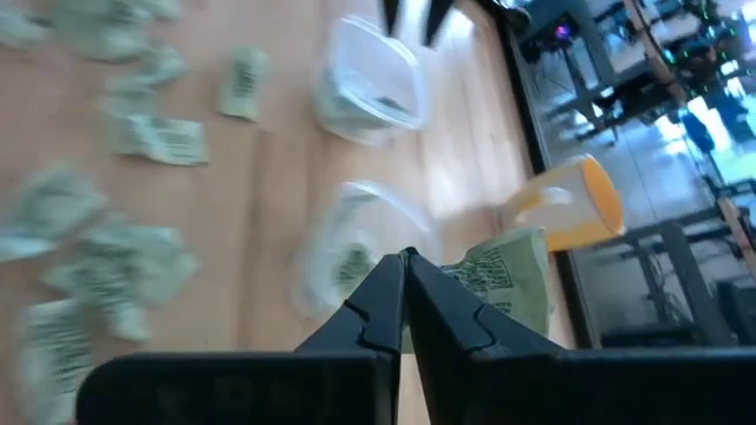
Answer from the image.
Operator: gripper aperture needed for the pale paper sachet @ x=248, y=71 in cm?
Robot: 2.5 centimeters, roughly.
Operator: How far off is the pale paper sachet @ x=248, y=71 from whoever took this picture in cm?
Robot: 26.4 centimeters, roughly.
